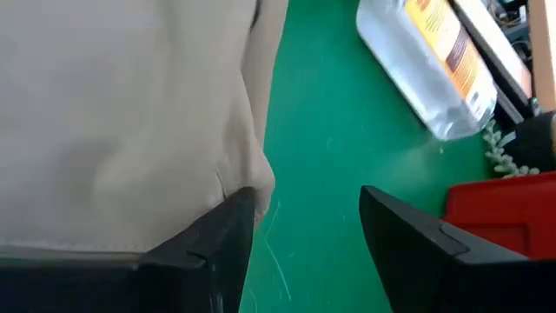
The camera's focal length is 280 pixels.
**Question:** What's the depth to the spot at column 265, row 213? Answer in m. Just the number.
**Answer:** 0.163

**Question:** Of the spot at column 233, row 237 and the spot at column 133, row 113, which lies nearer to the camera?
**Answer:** spot at column 233, row 237

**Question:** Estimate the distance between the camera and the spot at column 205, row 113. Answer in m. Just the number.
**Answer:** 0.131

